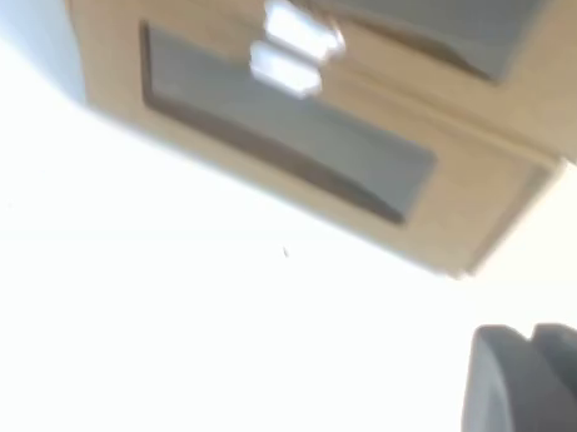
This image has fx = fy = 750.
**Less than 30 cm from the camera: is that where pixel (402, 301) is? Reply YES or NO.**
NO

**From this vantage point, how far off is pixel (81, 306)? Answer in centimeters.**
44.4 cm or so.

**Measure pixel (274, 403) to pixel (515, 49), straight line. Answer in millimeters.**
Looks like 228 mm.

